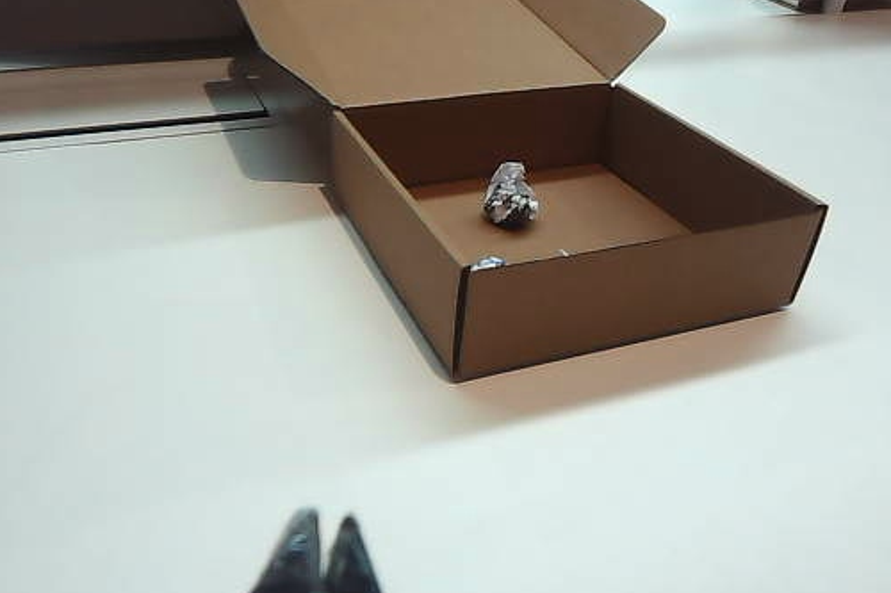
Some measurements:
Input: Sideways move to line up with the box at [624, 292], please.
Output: Right: 0.11 m
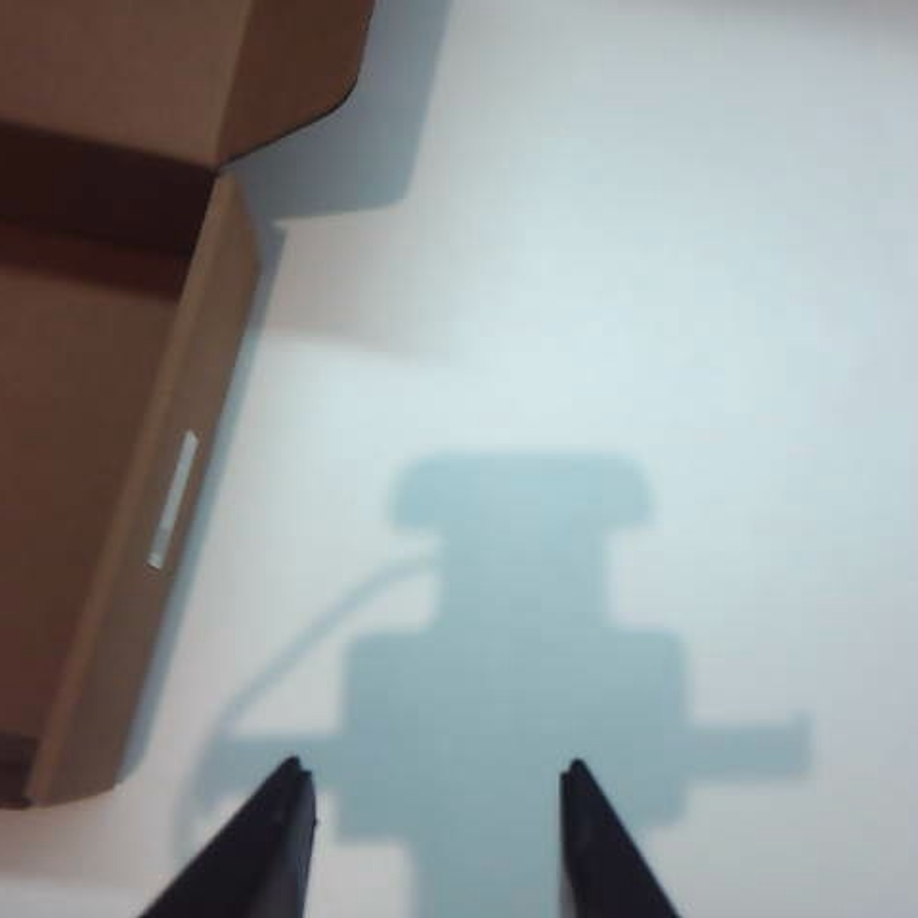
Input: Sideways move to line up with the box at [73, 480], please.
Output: Left: 0.15 m
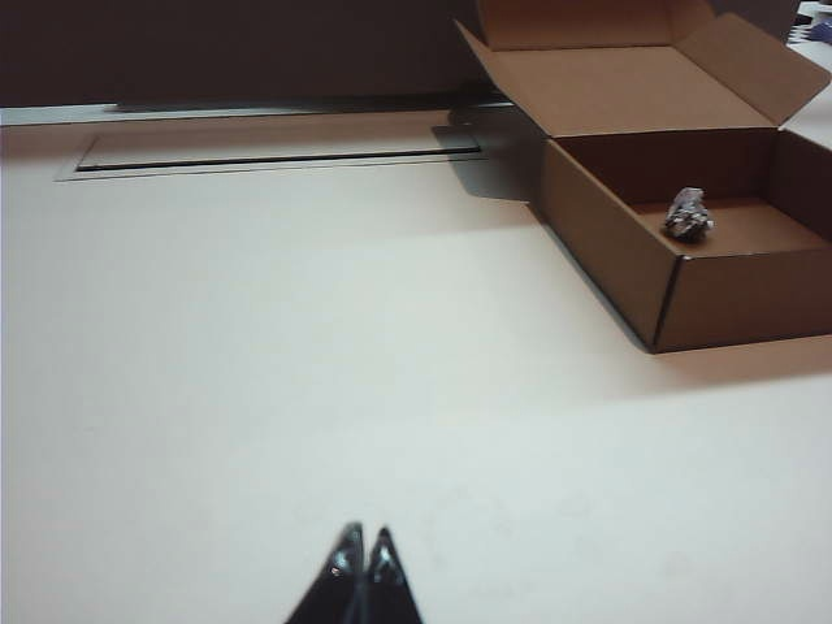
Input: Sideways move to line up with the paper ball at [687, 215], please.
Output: Right: 0.20 m
